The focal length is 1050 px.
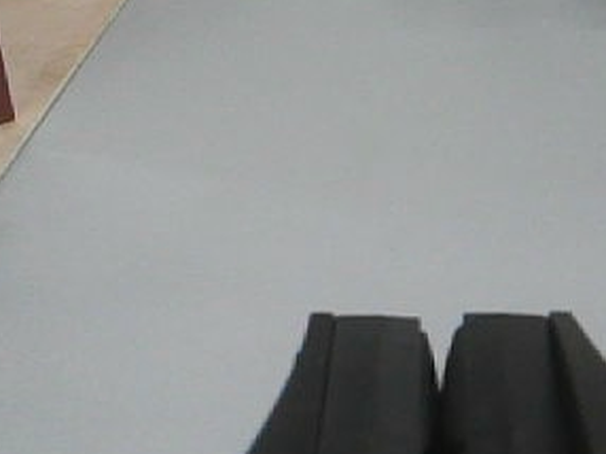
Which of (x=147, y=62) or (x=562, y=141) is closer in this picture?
(x=562, y=141)

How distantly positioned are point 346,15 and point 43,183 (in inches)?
34.73

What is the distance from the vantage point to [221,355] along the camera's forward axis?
1.507 metres

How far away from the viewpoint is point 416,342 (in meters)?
0.136

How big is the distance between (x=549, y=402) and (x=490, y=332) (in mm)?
20

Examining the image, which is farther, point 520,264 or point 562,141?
point 562,141

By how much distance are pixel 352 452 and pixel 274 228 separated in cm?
165.0

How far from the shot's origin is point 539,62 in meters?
2.200

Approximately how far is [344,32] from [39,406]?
1.225 m

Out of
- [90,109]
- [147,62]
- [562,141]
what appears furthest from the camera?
[147,62]

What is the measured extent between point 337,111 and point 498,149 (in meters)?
0.345

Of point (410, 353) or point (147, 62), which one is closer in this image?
point (410, 353)

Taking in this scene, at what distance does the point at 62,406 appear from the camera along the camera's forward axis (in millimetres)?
1454

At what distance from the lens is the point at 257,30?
241.7cm

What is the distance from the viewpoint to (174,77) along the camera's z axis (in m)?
2.243

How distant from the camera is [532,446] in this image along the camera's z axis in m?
0.111

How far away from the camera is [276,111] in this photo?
2.092 metres

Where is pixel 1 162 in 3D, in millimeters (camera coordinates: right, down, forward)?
(-530, -119, 1964)

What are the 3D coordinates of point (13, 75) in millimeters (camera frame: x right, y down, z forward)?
(-592, -317, 2263)

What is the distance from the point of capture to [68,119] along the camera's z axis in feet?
6.949

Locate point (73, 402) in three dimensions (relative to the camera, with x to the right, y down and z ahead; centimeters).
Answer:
(-29.3, 22.3, 146.0)

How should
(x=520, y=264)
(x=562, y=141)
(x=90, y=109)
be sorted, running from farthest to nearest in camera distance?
(x=90, y=109) > (x=562, y=141) > (x=520, y=264)

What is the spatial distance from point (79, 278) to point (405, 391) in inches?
63.09
